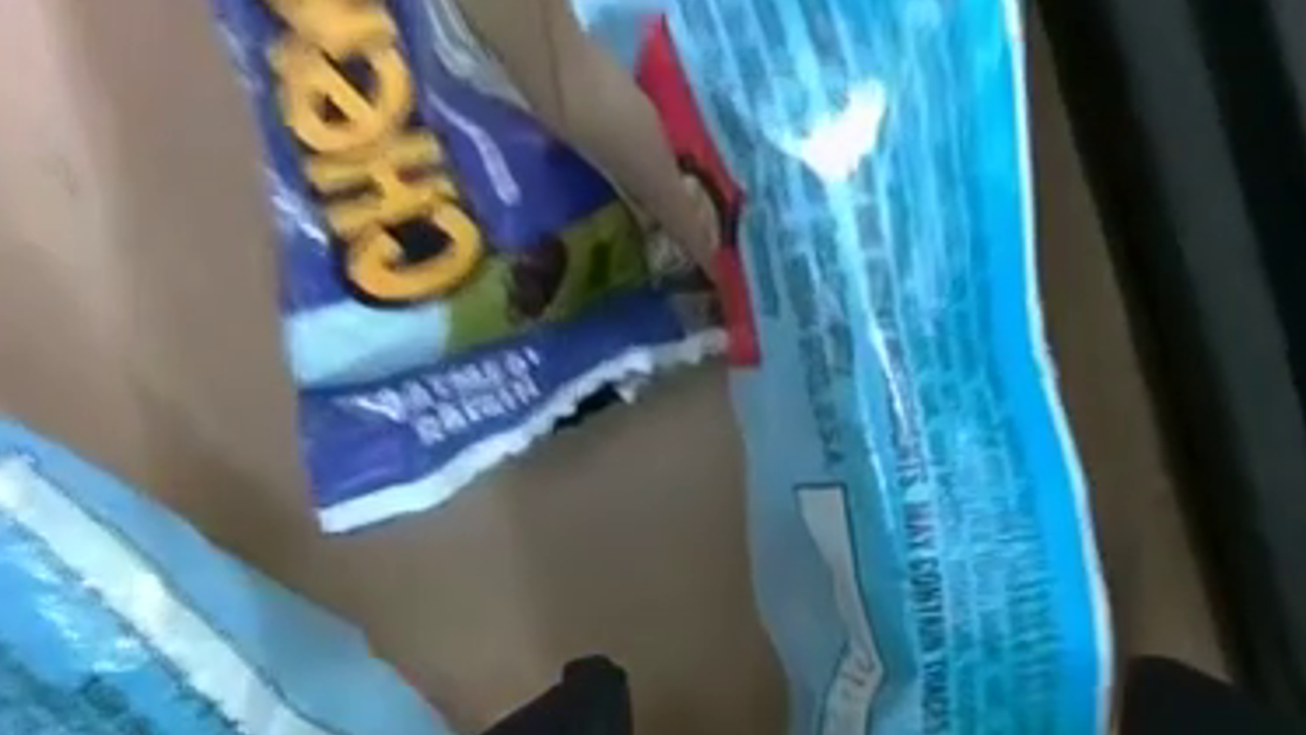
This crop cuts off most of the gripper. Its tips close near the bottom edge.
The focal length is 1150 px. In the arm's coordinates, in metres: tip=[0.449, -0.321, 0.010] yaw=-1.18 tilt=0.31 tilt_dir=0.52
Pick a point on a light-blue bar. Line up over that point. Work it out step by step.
Light-blue bar: at (908, 498)
Spot straight below the gripper: (905, 715)
Error right in the image ≈ -0.001 m
Error up in the image ≈ 0.021 m
Image right, in the arm's axes = (cos(yaw), sin(yaw)) = (cos(-1.18), sin(-1.18)) = (0.381, -0.925)
Image up, in the arm's axes = (-sin(yaw), cos(yaw)) = (0.925, 0.381)
Move = error right × image right + error up × image up = -0.001 × (0.381, -0.925) + 0.021 × (0.925, 0.381) = (0.019, 0.009) m
Goal = tip + move = (0.449, -0.321) + (0.019, 0.009) = (0.468, -0.312) m
Distance to move = √(0.019² + 0.009²) = 0.021 m
Lined up to begin with (within 0.02 m)? 0.021 ≥ 0.02, so no
